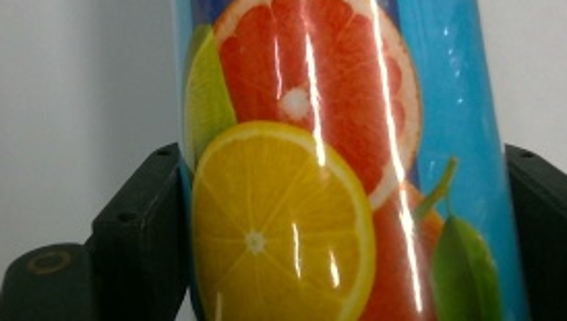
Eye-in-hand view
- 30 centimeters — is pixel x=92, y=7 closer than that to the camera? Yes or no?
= Yes.
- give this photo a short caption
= gripper holding a citrus-print package
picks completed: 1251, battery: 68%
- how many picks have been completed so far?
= 1251 picks have been completed.
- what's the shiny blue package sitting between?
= two black gripper fingers
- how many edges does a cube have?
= 12 edges
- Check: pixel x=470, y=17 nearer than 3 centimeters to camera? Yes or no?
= No.
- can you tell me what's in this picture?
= a close-up of a shiny blue package printed with citrus slices and green leaves, held between black gripper fingers in front of a pale background.
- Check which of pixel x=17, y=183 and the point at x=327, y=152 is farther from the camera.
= pixel x=17, y=183
